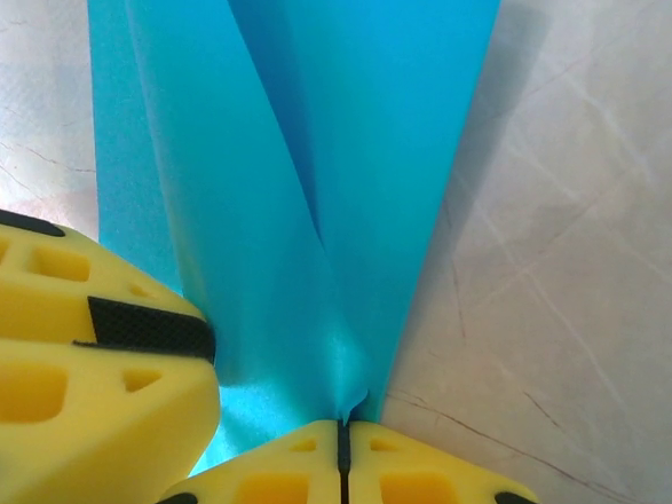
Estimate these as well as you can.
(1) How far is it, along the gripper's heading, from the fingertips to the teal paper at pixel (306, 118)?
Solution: 0.6 cm
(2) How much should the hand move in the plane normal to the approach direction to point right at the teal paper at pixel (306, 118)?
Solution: left 0.6 cm / up 6.3 cm
